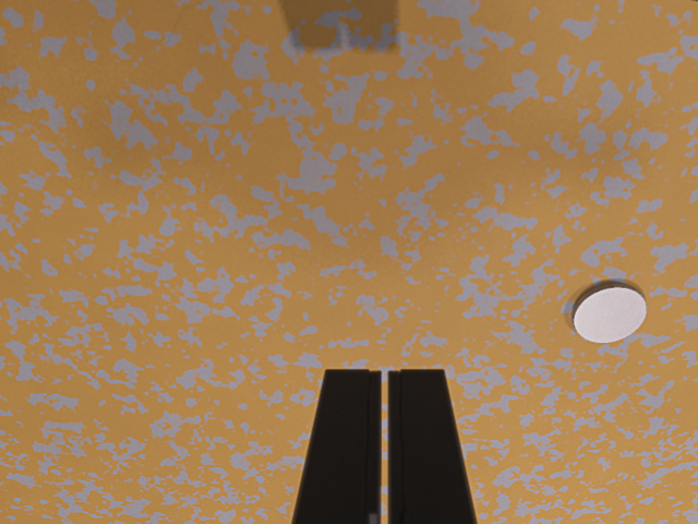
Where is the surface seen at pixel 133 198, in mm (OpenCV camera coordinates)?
(-54, -16, 149)

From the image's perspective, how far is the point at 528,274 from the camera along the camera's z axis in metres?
0.155

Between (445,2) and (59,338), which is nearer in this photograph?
(445,2)

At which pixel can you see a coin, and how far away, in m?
(609, 312), 0.158 m

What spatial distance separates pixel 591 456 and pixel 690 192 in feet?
0.341

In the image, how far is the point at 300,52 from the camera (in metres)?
0.126

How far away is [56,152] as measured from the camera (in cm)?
14.3

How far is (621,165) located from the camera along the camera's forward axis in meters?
0.135

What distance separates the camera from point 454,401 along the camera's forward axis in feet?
0.604

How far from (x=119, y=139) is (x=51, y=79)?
0.059 ft

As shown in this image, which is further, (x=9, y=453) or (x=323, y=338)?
(x=9, y=453)

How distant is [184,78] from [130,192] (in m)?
0.034

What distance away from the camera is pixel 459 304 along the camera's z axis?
16.2 centimetres

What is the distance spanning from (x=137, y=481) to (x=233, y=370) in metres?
0.071

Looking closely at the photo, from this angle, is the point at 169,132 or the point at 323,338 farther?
the point at 323,338

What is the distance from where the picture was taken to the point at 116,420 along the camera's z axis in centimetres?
19.7

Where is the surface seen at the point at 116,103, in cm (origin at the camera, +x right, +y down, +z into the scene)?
(-5.3, -3.6, 13.5)

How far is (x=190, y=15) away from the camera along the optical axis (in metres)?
0.123
